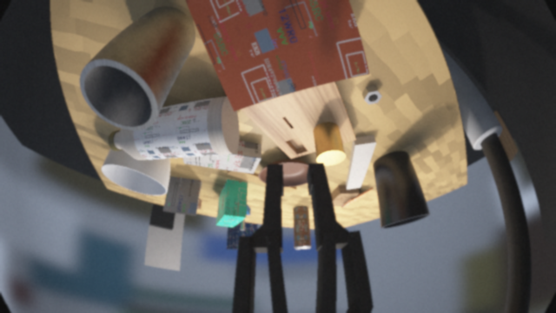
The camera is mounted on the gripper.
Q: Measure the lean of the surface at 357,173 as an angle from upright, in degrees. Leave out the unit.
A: 90
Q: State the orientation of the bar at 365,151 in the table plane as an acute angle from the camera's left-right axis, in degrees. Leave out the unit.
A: 76
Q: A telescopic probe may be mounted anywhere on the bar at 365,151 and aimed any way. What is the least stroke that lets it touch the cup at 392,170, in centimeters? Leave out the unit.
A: 1.6
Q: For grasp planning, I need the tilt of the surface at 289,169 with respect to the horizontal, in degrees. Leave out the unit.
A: 0
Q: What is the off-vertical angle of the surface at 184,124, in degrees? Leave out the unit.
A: 31
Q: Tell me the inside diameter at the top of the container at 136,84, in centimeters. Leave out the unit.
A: 5.5
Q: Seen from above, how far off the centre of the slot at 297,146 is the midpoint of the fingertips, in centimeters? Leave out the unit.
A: 10.2
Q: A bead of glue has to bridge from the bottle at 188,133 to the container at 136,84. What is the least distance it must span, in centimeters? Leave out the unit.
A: 4.1
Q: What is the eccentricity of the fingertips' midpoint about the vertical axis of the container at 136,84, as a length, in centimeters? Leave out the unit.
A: 13.1
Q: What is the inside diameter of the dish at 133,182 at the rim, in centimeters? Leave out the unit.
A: 13.3
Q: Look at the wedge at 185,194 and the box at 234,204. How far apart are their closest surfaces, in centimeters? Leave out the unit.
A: 5.2
